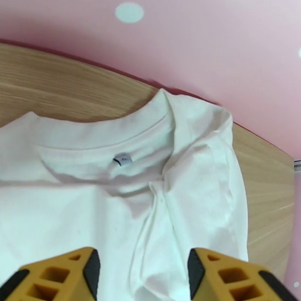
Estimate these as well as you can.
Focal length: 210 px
Operator: How far do the arm's fingertips sit from the small neck label at (122,161)? Tell me briefly.
Robot: 0.11m.
